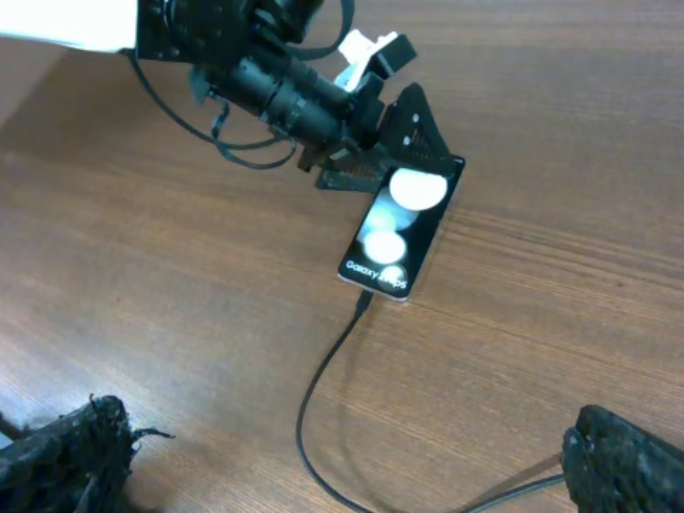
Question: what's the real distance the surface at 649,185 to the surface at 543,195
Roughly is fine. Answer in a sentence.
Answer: The 3D distance between the surface at 649,185 and the surface at 543,195 comes to 88 mm.

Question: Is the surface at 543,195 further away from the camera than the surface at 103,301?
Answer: no

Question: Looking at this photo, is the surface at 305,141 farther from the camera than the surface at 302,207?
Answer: no

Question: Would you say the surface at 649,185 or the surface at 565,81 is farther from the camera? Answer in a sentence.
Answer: Between the surface at 649,185 and the surface at 565,81, the more distant from the lens is the surface at 565,81.

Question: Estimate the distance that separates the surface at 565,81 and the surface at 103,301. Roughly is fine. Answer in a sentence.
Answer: The distance of the surface at 565,81 from the surface at 103,301 is about 565 mm.

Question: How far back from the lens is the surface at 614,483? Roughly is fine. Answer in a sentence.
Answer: The camera sees the surface at 614,483 at a depth of 79 mm.

